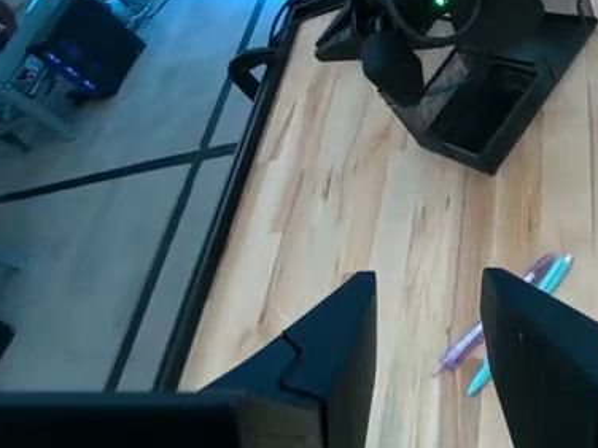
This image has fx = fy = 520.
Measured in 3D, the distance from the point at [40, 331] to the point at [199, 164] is 105cm.
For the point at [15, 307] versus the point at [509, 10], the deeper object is the point at [15, 307].
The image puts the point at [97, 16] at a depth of 349cm.
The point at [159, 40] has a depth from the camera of 358cm.
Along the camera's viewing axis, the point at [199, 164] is 250cm out.
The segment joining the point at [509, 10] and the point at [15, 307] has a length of 301cm.
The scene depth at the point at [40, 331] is 259cm.
